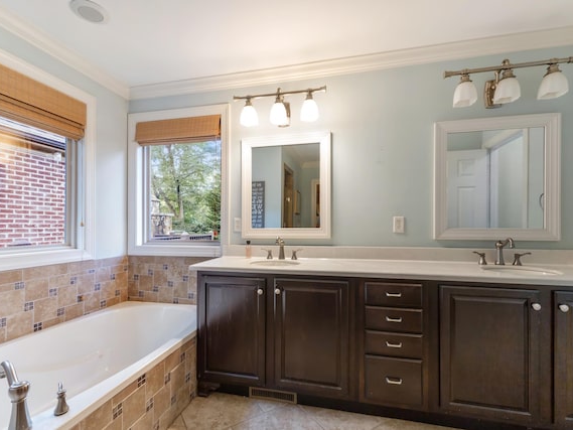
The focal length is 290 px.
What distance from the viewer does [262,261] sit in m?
2.24

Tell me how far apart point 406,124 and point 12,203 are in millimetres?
2714

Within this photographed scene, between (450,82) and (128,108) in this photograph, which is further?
(128,108)

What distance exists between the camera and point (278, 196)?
7.87 ft

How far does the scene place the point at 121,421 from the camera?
130 cm

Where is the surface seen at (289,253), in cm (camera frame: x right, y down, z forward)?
(2, 30, 234)

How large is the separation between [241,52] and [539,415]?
109 inches

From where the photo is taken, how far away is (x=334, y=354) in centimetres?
176

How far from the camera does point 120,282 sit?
2553 mm

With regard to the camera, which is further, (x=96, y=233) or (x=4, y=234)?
(x=96, y=233)

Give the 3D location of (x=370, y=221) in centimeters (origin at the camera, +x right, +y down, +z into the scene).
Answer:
(62, 4, 223)

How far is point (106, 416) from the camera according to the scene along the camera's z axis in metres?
1.21

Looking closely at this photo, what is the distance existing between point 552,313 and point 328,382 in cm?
121

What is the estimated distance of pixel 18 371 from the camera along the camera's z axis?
64.3 inches

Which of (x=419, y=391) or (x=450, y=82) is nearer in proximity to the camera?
(x=419, y=391)

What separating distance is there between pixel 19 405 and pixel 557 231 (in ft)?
9.39

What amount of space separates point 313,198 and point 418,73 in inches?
46.2

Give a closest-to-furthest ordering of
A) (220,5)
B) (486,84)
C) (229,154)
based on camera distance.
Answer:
(220,5)
(486,84)
(229,154)

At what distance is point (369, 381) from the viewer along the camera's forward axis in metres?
1.71

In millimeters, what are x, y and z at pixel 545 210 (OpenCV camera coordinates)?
(1676, -27, 1976)

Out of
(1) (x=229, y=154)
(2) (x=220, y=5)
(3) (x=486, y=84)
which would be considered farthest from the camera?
(1) (x=229, y=154)

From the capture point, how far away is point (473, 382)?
1.61m

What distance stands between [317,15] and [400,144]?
3.36ft
